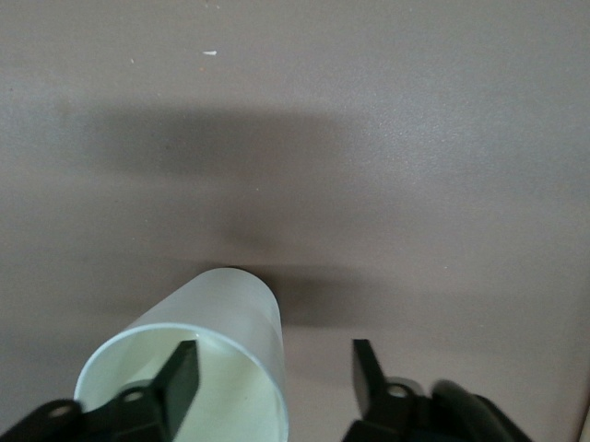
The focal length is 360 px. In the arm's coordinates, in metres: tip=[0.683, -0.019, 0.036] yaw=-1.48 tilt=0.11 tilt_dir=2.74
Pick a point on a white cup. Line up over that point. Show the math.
White cup: pixel (226, 308)
Spot straight below the gripper: (280, 314)
Error right in the picture ≈ -0.015 m
Error up in the picture ≈ 0.033 m
Picture right, in the arm's axes = (cos(yaw), sin(yaw)) = (cos(-1.48), sin(-1.48)) = (0.091, -0.996)
Picture up, in the arm's axes = (-sin(yaw), cos(yaw)) = (0.996, 0.091)
Move = error right × picture right + error up × picture up = -0.015 × (0.091, -0.996) + 0.033 × (0.996, 0.091) = (0.032, 0.018) m
New position = tip + move = (0.683, -0.019) + (0.032, 0.018) = (0.715, -0.001) m
Distance to move = √(0.032² + 0.018²) = 0.037 m
Already lined up (within 0.02 m)? 0.037 ≥ 0.02, so no
